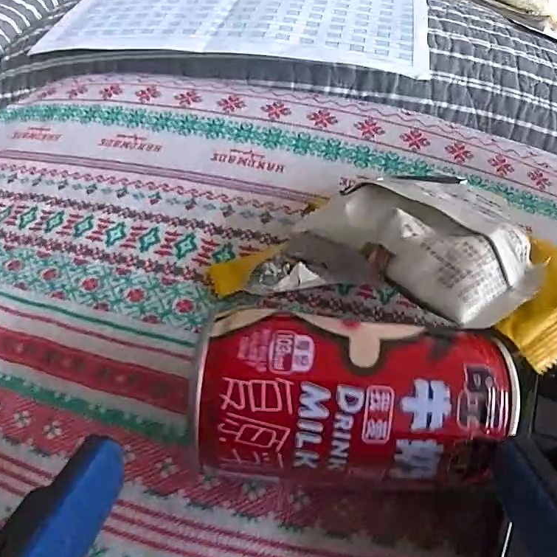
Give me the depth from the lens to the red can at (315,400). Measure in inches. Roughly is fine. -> Somewhere near 4 in.
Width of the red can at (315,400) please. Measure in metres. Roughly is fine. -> Maybe 0.04 m.
